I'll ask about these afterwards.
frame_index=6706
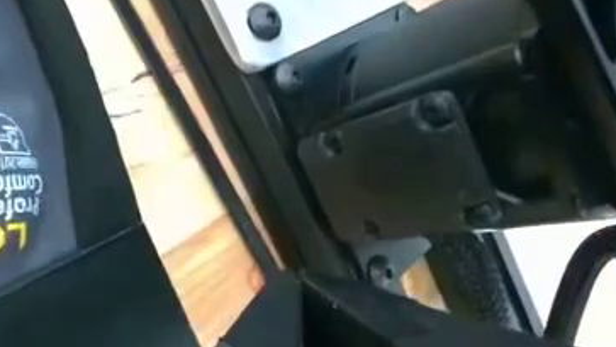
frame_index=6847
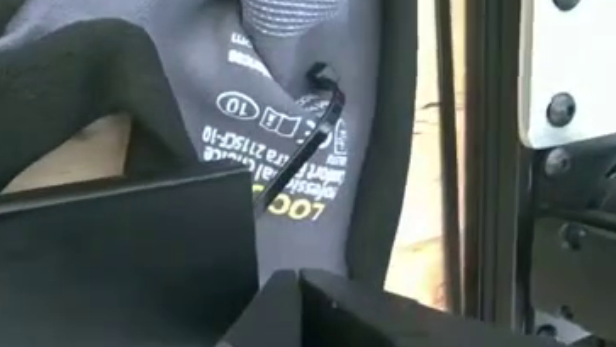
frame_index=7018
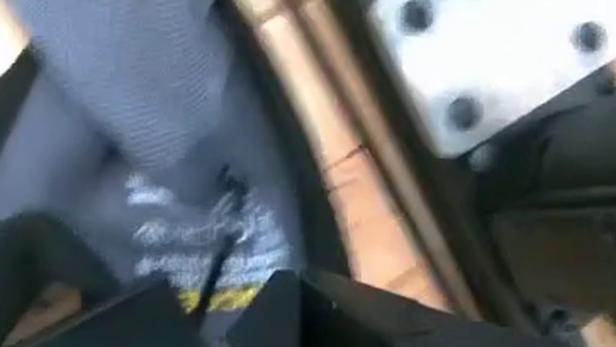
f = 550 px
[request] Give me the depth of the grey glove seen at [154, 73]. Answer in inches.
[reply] 5in
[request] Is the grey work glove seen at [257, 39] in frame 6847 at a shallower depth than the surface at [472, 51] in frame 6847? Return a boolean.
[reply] true
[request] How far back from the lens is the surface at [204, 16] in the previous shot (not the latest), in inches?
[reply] 5in
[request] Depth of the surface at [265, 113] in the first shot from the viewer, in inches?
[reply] 5in
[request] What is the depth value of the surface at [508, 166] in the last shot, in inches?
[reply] 7in
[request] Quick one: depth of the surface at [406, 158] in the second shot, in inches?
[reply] 6in
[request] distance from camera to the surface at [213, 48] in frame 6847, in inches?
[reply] 5in
